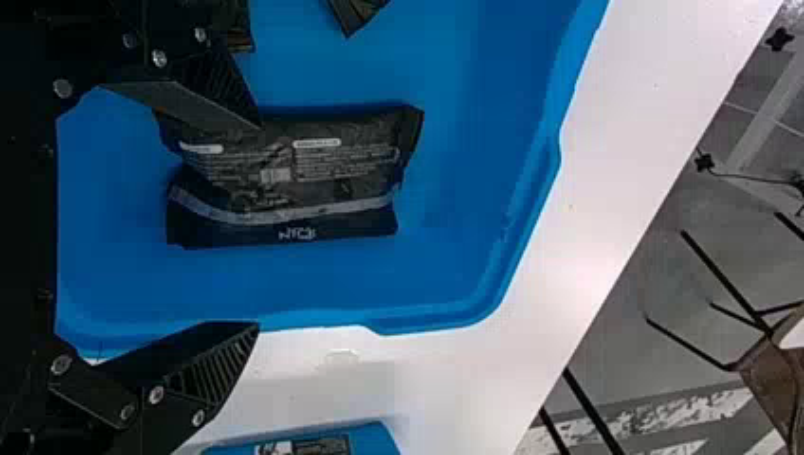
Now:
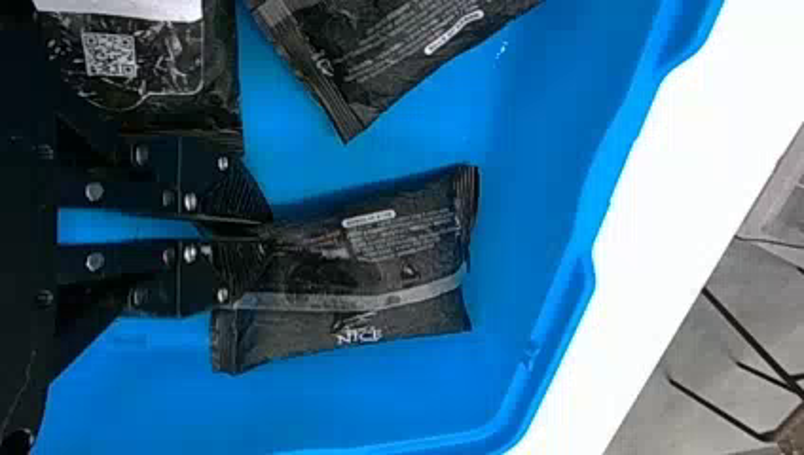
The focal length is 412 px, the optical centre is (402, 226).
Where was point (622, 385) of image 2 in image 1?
[593, 288]
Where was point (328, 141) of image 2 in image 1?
[332, 39]
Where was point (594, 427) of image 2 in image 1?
[567, 327]
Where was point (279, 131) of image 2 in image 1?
[289, 29]
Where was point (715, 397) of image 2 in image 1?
[689, 335]
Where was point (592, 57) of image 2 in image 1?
out of view
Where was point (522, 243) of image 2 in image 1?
[501, 132]
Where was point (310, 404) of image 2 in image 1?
[319, 278]
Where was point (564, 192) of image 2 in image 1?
[536, 79]
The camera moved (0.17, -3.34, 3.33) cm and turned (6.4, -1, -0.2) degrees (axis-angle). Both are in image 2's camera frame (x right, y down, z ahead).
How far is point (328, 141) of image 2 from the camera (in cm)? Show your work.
In image 1: (332, 39)
Lens distortion: small
With the camera's turn undone = (332, 39) rotated by (-6.4, 1, 0.2) degrees = (343, 92)
Disparity in y = 92 - 141 = -49 px
Pixels from centre = 92 - 226 = -134 px
Depth = (focal length · move down - pixels from centre · move ahead) / disparity = (412 · (-3.34) - (-134) · 3.33) / (-49) = (-1376.08 - (-446.22)) / (-49) = -929.86 / (-49) = 19.0 cm
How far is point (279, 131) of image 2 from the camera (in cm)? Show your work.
In image 1: (289, 29)
Lens distortion: small
With the camera's turn undone = (289, 29) rotated by (-6.4, 1, 0.2) degrees = (302, 83)
Disparity in y = 83 - 131 = -48 px
Pixels from centre = 83 - 226 = -143 px
Depth = (focal length · move down - pixels from centre · move ahead) / disparity = (412 · (-3.34) - (-143) · 3.33) / (-48) = (-1376.08 - (-476.19)) / (-48) = -899.89 / (-48) = 18.7 cm
